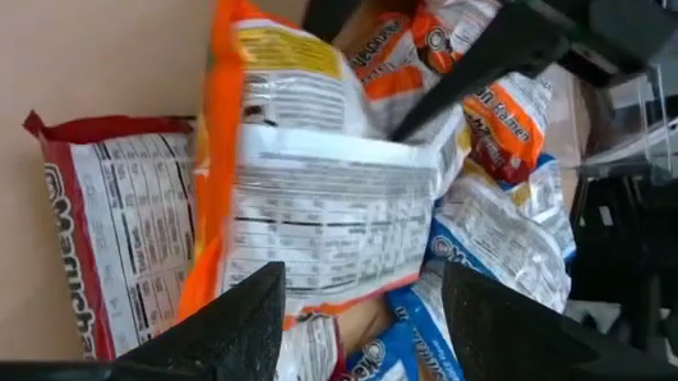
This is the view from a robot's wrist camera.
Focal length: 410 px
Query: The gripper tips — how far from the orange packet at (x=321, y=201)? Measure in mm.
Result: 48 mm
